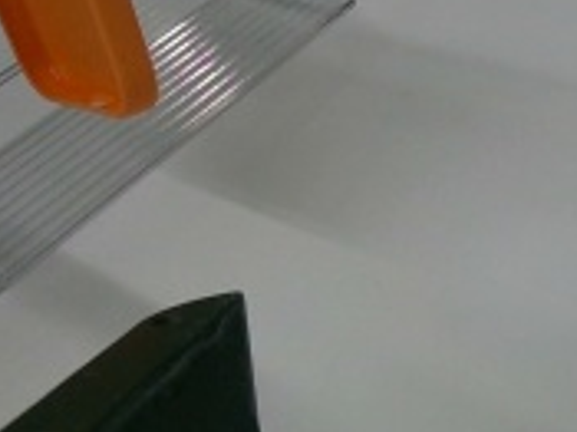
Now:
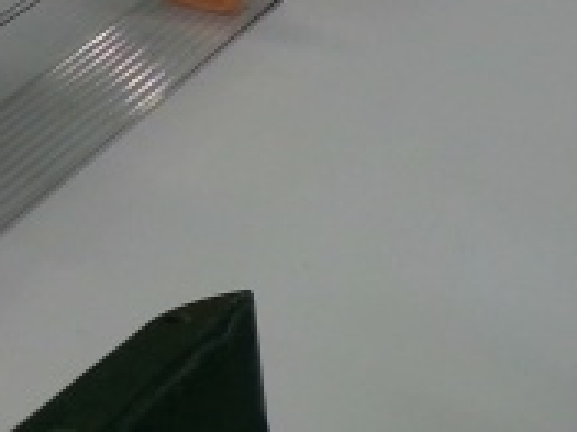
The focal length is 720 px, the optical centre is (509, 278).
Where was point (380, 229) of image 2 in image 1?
[458, 248]
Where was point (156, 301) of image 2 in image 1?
hidden
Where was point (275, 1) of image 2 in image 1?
[349, 2]
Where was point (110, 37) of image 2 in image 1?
[186, 31]
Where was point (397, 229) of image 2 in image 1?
[475, 249]
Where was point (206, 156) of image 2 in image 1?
[280, 161]
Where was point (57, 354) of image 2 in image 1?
hidden
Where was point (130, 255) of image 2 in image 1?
[203, 260]
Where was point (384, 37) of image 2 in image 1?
[462, 45]
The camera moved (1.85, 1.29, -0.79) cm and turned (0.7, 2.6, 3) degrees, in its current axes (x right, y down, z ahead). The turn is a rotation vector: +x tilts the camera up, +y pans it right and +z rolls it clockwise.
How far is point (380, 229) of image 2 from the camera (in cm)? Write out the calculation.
Same point in image 1: (458, 248)
Lens distortion: small
With the camera's turn undone = (458, 248) rotated by (-0.7, -2.6, -3) degrees = (424, 260)
Shift in x = 424 - 380 = 44 px
Pixels from centre = 424 - 509 = -85 px
Depth = (focal length × move right - pixels from centre × move ahead) / shift = (720 × 1.85 - (-85) × (-0.79)) / 44 = (1332 - 67.15) / 44 = 1264.85 / 44 = 28.7 cm
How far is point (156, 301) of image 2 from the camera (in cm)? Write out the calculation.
Same point in image 1: hidden, so can't triangulate
Depth ≈ 28.2 cm
